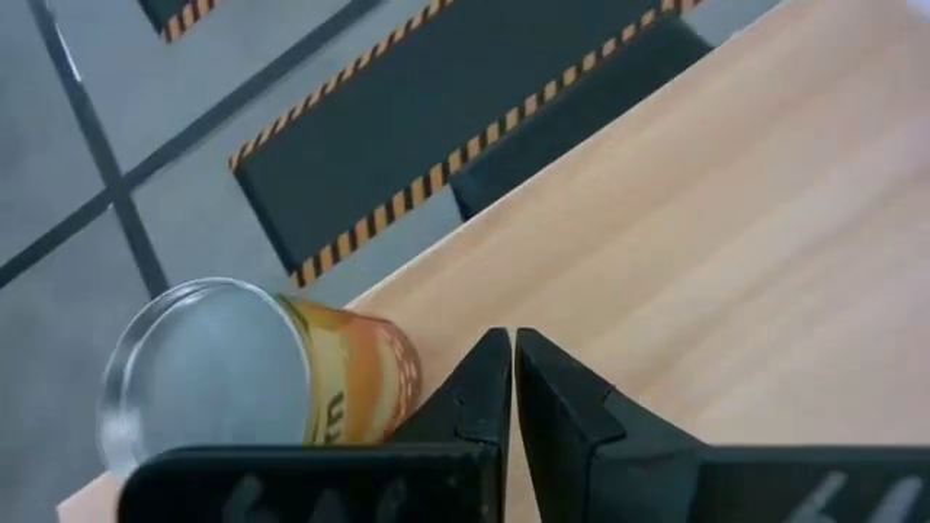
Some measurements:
Straight-line range from the fingertips to the can @ (247, 365): 7.0 cm.
